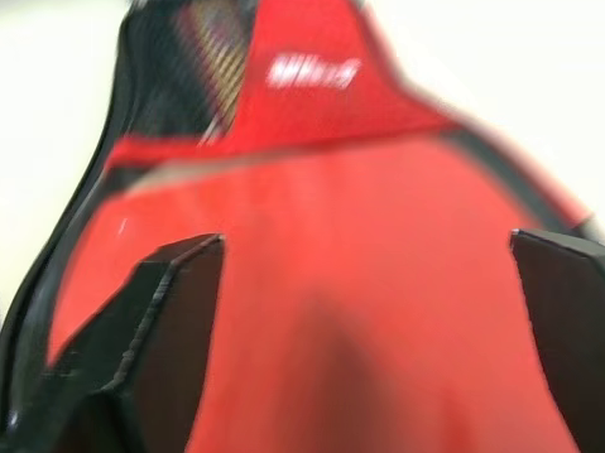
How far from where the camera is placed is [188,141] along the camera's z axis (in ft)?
0.58

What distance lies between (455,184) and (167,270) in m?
0.12

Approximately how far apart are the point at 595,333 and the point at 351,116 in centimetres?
12.6

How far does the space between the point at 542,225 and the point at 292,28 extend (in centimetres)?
13.0

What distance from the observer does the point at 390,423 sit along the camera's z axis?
4.91 inches

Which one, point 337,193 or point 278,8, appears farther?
point 278,8

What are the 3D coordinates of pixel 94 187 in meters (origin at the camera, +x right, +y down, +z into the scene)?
(-0.069, -0.013, 0.165)

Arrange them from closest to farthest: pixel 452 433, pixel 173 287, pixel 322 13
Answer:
pixel 173 287 → pixel 452 433 → pixel 322 13

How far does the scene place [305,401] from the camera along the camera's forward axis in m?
0.13

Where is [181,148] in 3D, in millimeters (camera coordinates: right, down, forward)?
(-43, -28, 175)

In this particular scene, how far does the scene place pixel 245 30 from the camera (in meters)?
0.21

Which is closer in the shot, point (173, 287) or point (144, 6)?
point (173, 287)

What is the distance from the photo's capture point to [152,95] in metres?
0.19

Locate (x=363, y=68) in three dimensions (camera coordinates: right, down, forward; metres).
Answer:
(0.025, -0.065, 0.200)

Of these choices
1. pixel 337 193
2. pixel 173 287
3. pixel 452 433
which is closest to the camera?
pixel 173 287

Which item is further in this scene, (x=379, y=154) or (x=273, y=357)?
(x=379, y=154)

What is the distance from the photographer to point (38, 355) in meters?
0.13

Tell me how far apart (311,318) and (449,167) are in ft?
0.24

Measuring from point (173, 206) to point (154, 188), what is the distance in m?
0.01

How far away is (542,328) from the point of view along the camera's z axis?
3.62 inches

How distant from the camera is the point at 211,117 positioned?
0.596 ft

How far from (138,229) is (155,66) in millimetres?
79

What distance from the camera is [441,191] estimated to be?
0.545 feet
